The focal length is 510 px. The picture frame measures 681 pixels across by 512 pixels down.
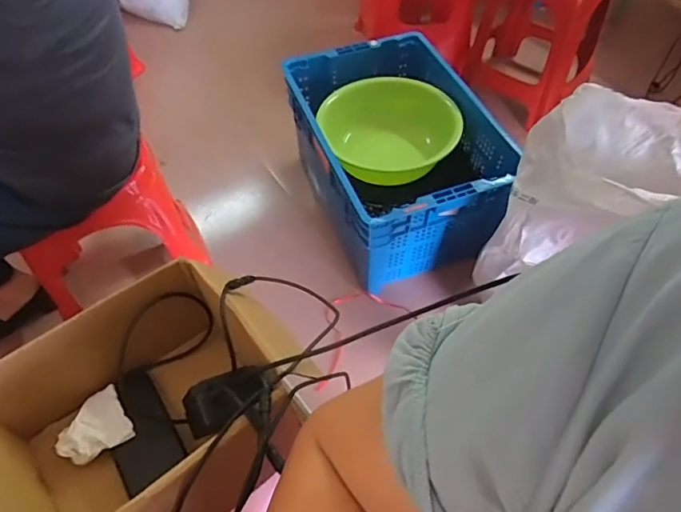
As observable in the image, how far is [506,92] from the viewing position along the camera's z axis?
156.6 cm

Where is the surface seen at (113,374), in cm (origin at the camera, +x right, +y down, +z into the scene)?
(-27.6, 14.4, 62.2)

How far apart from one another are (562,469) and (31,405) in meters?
0.583

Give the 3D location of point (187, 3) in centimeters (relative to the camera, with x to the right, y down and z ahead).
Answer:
(-55.5, -91.5, 185.5)

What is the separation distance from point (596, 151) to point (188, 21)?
1537mm

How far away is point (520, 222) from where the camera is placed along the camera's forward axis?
0.919m

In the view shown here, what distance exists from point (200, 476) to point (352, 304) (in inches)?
29.44

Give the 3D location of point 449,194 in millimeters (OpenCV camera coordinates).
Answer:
(217, -122, 1019)

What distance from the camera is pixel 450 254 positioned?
126.3 cm

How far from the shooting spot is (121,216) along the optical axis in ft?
3.005

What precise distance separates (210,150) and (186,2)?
1.776ft

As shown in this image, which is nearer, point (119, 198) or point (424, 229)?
point (119, 198)

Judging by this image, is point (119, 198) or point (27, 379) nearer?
point (27, 379)

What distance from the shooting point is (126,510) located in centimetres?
43.4

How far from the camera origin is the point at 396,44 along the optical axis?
4.376 feet

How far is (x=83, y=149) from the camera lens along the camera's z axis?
723 millimetres

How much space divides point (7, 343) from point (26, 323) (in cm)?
5.7

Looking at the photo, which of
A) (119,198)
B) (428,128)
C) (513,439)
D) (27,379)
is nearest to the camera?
(513,439)

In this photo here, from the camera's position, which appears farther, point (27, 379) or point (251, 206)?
point (251, 206)

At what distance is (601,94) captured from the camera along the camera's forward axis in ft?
2.987

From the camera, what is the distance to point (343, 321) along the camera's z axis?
1178 mm

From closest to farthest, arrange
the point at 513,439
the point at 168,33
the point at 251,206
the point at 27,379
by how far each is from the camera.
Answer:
the point at 513,439 < the point at 27,379 < the point at 251,206 < the point at 168,33

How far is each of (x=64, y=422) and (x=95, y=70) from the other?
452 mm
